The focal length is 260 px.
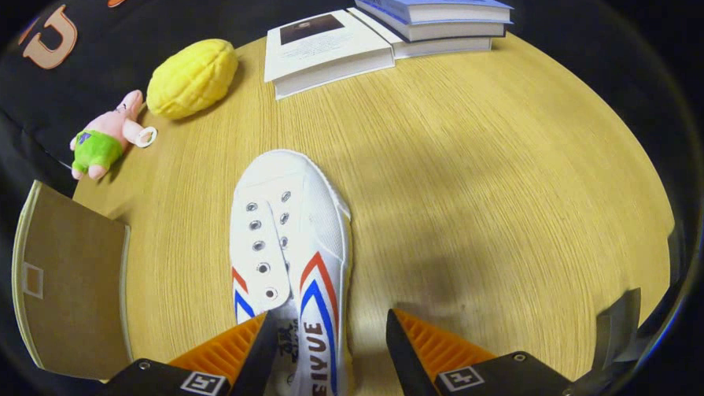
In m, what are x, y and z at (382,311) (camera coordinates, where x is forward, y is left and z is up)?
(0.178, -0.025, -0.098)

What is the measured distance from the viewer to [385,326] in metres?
0.172

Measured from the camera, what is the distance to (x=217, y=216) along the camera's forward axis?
25.6 centimetres

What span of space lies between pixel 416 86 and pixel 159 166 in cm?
40.5

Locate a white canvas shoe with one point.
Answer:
(290, 264)

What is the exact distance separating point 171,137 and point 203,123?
3.32 inches

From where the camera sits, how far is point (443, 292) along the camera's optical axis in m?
0.175

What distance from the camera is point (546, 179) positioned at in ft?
0.640

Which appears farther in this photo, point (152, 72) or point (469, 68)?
point (152, 72)

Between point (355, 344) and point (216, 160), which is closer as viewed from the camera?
point (355, 344)

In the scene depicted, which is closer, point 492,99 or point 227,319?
point 227,319

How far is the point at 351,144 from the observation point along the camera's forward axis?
258 mm

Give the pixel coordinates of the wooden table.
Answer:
(487, 177)

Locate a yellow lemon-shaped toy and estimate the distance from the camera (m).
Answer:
[192, 77], 0.290 m

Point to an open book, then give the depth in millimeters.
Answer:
(326, 47), 310 millimeters

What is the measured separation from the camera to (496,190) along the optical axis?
203mm

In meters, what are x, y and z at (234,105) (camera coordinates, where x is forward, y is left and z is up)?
(0.348, 0.177, 0.167)

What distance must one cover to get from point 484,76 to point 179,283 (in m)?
0.474

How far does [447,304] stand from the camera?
17.0cm

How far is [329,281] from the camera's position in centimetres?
15.4
